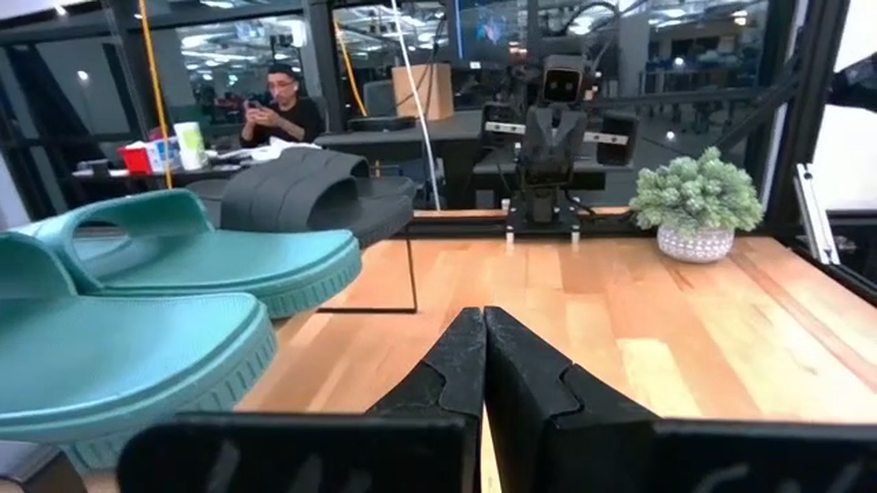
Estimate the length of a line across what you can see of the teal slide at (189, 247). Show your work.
Physical size ≈ 18.5 cm
Edge pixels: (21, 227), (360, 269)
Size in the image = sqrt((360 - 21)^2 + (269 - 227)^2) = 342 px
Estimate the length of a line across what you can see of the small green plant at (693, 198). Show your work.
Physical size ≈ 9.9 cm
Edge pixels: (681, 158), (702, 228)
Size in the image = sqrt((702 - 681)^2 + (228 - 158)^2) = 73 px
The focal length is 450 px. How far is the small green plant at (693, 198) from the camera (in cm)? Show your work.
Depth = focal length * physical size / size in the image = 450 * 9.9 / 73 = 61.0 cm
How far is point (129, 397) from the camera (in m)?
0.140
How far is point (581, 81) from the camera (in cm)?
53.4
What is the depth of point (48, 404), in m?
0.141
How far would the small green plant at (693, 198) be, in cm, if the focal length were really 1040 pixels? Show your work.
Depth = focal length * physical size / size in the image = 1040 * 9.9 / 73 = 141.0 cm
